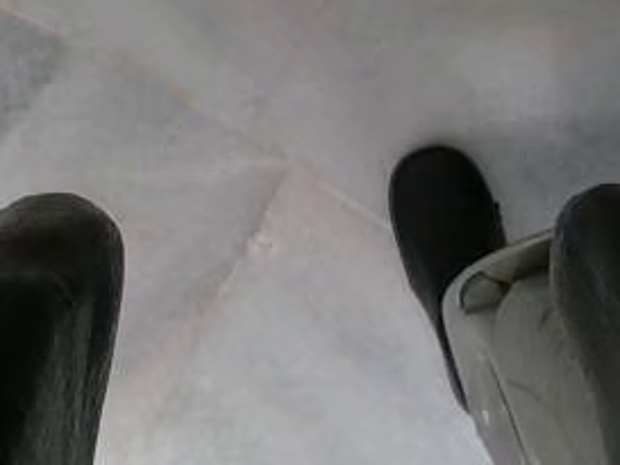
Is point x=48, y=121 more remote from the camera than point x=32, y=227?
Yes.

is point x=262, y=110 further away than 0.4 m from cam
Yes.

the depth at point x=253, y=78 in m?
0.642 m.

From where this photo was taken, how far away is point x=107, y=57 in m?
0.647 m.

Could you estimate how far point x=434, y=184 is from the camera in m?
0.623 m.

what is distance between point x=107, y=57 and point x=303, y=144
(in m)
0.152 m.

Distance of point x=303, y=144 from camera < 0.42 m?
No.

